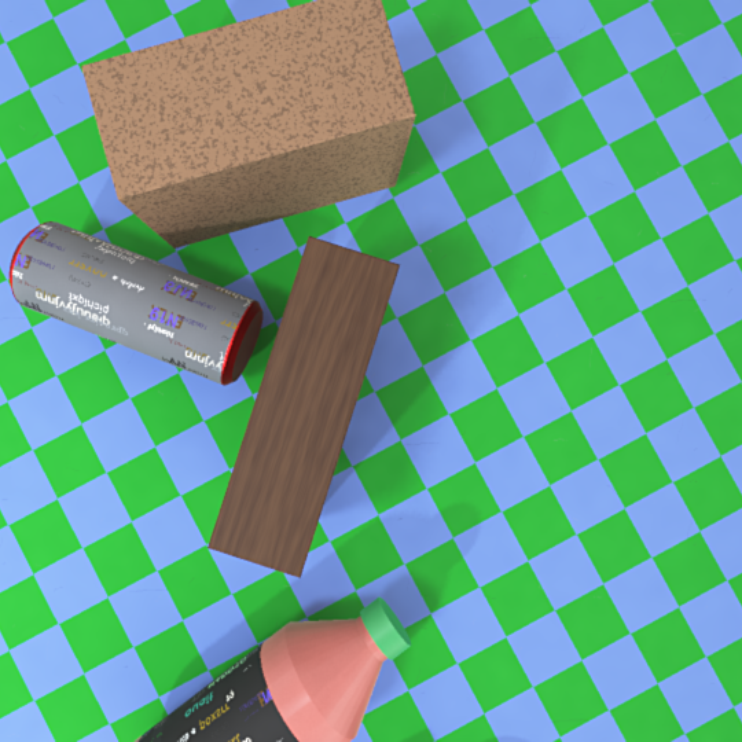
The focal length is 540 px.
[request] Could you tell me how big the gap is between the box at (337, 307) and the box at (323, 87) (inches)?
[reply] 2 inches
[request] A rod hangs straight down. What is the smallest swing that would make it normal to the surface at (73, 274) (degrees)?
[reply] 3 degrees
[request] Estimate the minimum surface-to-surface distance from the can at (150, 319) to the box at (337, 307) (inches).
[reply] 1 inch
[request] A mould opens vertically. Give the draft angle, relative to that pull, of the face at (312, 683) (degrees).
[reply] 52 degrees
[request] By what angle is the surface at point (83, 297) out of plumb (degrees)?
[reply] 71 degrees
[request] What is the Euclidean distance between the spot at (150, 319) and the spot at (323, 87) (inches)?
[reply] 6 inches
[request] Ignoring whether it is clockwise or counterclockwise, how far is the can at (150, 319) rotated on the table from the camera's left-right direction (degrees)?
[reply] 21 degrees
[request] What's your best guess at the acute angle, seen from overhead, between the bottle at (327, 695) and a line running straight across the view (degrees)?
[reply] 37 degrees
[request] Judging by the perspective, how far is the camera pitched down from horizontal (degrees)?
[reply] 86 degrees
